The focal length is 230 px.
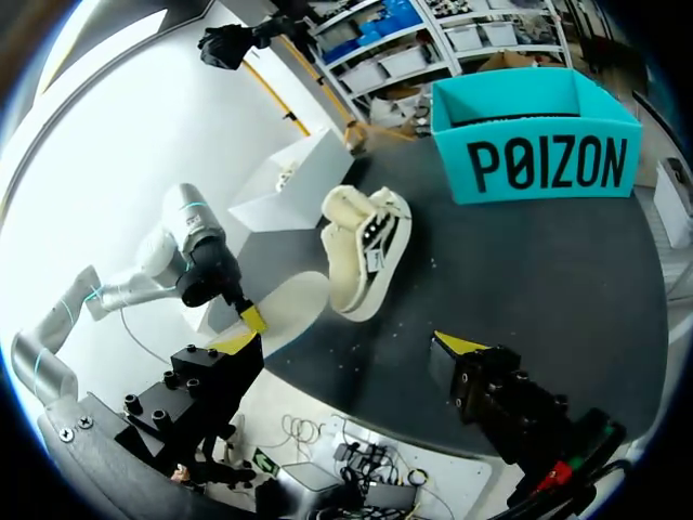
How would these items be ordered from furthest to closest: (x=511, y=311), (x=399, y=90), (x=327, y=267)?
(x=399, y=90), (x=327, y=267), (x=511, y=311)

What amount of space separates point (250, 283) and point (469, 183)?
0.623 m

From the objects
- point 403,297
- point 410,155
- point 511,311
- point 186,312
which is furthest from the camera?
point 186,312

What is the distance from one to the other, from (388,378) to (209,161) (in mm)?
1807

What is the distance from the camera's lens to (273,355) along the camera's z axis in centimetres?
43.4

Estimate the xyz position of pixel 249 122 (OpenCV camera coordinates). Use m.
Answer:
(-0.831, -1.147, 1.585)

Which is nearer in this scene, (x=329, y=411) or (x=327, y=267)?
(x=327, y=267)

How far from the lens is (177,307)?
127.0cm

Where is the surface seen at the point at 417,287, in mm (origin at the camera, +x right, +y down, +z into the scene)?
(111, 48, 346)

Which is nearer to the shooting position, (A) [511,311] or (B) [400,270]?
(A) [511,311]

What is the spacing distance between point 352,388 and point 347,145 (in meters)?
2.392

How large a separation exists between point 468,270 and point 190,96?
82.53 inches

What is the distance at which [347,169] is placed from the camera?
688mm

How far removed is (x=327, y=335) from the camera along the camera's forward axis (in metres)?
0.391

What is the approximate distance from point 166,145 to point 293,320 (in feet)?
5.666

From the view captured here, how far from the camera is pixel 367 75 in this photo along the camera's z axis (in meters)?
1.704

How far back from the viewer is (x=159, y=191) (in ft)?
3.781

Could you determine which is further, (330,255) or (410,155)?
(410,155)

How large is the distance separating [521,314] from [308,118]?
2333 mm

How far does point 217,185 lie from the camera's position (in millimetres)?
1480

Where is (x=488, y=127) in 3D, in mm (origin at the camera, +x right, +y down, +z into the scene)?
(195, -178, 232)

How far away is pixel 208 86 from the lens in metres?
1.233

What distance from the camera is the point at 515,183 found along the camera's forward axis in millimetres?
285
